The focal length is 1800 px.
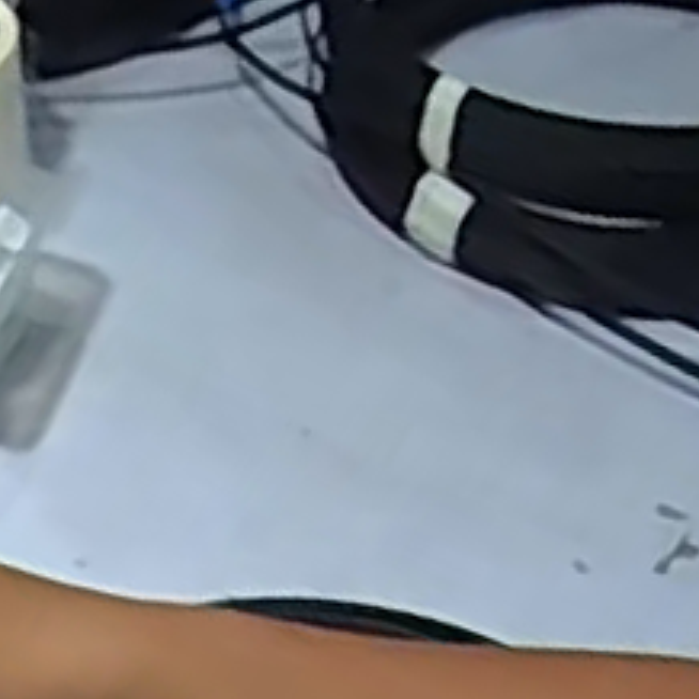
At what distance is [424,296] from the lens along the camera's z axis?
775 mm

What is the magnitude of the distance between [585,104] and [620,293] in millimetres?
281

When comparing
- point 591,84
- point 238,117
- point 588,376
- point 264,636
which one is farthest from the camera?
point 591,84

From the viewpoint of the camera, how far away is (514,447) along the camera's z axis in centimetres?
69.7

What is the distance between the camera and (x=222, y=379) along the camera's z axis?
74.0cm

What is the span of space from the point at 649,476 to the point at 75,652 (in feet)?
1.171

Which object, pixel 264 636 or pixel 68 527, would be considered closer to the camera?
pixel 264 636

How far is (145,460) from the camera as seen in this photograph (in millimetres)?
704

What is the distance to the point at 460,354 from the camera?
2.463ft

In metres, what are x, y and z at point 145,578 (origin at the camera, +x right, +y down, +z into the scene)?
(-0.076, 0.085, 0.666)

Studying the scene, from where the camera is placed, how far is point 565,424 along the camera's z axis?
27.70 inches

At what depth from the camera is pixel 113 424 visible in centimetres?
71.5

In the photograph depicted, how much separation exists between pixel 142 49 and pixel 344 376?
235 millimetres

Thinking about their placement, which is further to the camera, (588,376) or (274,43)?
(274,43)

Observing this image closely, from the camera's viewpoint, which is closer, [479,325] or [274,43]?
[479,325]

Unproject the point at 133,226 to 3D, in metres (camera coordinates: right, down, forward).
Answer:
(-0.097, -0.055, 0.807)

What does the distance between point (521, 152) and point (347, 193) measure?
9.8 centimetres

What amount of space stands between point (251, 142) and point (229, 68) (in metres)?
0.048

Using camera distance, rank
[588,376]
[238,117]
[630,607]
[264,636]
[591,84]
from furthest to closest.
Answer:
[591,84] → [238,117] → [588,376] → [630,607] → [264,636]

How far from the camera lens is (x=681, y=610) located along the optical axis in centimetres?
65.7

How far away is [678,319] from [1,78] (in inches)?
11.80

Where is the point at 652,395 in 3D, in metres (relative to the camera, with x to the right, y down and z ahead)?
(0.117, 0.019, 0.714)

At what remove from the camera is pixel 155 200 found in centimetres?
82.4
